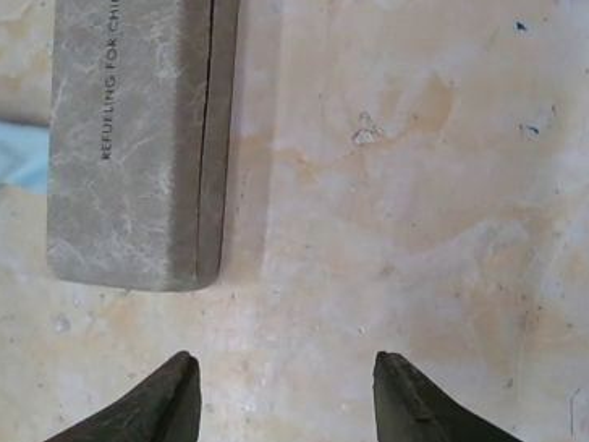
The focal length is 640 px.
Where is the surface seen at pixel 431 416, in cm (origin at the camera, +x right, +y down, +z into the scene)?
(2.2, 3.1, 9.9)

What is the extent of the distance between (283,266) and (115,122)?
8.4cm

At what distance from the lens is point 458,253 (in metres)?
0.218

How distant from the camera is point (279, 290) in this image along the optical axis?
249 mm

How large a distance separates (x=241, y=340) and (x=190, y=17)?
12.4 cm

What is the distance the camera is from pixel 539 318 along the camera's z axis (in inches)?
8.08

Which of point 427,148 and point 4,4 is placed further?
point 4,4

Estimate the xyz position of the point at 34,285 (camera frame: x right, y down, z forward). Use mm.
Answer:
(-126, 32, 309)

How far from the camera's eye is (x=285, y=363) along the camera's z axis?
246 mm

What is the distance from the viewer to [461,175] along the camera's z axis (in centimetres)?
21.9

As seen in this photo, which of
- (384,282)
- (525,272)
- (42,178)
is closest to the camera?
(525,272)

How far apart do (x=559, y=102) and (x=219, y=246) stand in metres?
0.136

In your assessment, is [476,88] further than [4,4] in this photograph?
No

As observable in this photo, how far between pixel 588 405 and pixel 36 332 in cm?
24.6

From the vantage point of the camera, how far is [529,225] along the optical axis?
208 mm

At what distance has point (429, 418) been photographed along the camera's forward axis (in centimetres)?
9.8

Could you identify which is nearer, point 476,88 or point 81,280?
point 476,88

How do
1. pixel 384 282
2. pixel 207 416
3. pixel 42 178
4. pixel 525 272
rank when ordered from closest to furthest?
pixel 525 272 → pixel 384 282 → pixel 207 416 → pixel 42 178

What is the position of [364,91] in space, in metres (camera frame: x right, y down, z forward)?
(0.026, -0.047, 0.237)

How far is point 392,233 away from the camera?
229mm

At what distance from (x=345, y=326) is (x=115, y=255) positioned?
0.091 meters

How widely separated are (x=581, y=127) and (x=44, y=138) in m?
0.226

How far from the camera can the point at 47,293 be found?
0.999ft
